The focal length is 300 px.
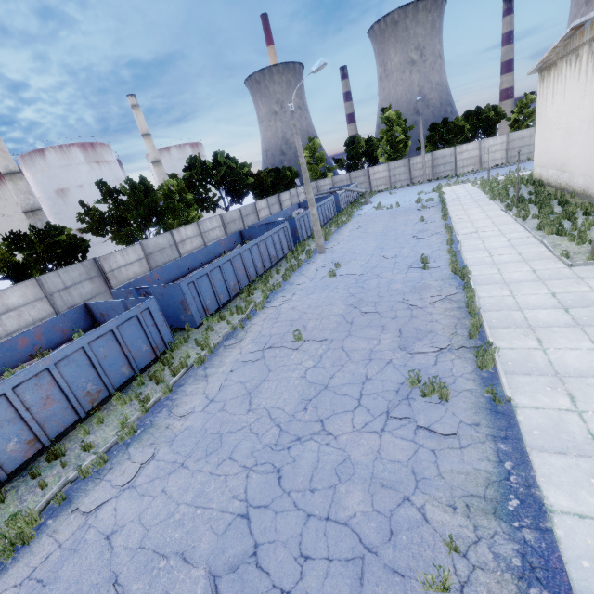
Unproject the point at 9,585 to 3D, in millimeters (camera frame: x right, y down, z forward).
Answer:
(-4889, 4905, 5055)

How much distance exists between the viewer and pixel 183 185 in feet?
93.8

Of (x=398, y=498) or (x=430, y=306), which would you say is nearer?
(x=398, y=498)

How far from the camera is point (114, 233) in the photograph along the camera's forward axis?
2216cm

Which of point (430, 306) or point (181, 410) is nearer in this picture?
point (181, 410)

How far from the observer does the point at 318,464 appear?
18.8ft

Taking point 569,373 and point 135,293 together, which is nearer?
point 569,373

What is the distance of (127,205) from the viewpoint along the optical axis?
928 inches

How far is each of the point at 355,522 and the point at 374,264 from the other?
1244cm

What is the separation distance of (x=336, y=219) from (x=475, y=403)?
25991 mm

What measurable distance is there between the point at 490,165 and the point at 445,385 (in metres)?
44.0

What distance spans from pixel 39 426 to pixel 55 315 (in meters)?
8.55

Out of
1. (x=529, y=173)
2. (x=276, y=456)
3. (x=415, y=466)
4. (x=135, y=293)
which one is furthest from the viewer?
(x=529, y=173)

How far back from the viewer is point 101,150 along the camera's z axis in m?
46.9

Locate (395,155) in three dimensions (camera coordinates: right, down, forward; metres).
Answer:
(14.35, -20.55, 43.12)

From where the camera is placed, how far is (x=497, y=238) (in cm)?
1469

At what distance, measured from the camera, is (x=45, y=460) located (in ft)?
24.7

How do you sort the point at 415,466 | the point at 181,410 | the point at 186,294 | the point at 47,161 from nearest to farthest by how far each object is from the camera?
1. the point at 415,466
2. the point at 181,410
3. the point at 186,294
4. the point at 47,161

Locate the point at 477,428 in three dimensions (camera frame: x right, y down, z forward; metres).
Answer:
(3.43, 2.49, 5.64)

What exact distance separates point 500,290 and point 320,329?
6.23 m

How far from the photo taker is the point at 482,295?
10.1 m

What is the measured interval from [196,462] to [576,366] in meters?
8.52

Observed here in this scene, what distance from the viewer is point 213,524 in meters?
5.16
